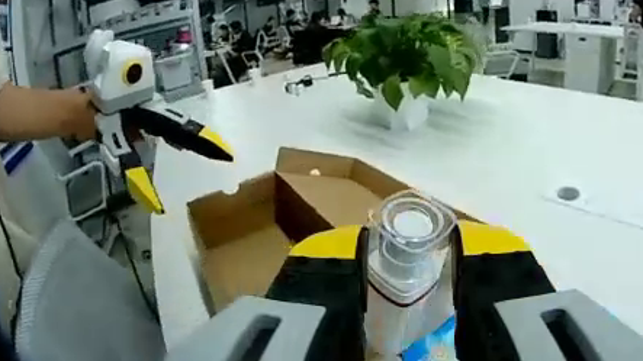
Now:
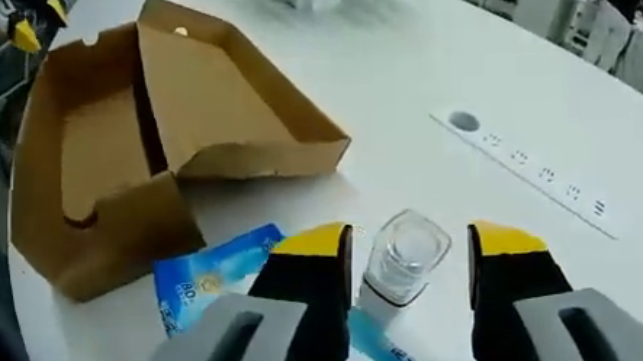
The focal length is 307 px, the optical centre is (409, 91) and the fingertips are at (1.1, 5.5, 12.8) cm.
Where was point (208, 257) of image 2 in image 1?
[436, 335]
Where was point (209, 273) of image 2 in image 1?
[440, 345]
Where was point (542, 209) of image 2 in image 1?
[640, 241]
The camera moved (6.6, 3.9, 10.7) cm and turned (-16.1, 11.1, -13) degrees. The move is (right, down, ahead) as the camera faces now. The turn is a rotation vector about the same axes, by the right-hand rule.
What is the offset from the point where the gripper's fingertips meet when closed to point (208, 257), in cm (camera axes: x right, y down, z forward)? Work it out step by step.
Match in image 1: (436, 335)
Lens distortion: too large to triangulate
Depth by eye ≈ 13.9 cm
Right of the camera ≈ -12.5 cm
Down from the camera ≈ 10.3 cm
From the fingertips = (right, down, depth) - fingertips = (-12.5, 10.3, 13.9) - (1.1, 5.5, 12.8) = (-13.6, 4.8, 1.1) cm
Between the fingers? no
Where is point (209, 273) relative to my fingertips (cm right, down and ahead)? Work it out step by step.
Match in image 1: (440, 345)
Lens distortion: too large to triangulate
Depth by eye ≈ 13.4 cm
Right of the camera ≈ -12.3 cm
Down from the camera ≈ 11.2 cm
From the fingertips = (right, down, depth) - fingertips = (-12.3, 11.2, 13.4) - (1.1, 5.5, 12.8) = (-13.4, 5.7, 0.6) cm
Between the fingers? no
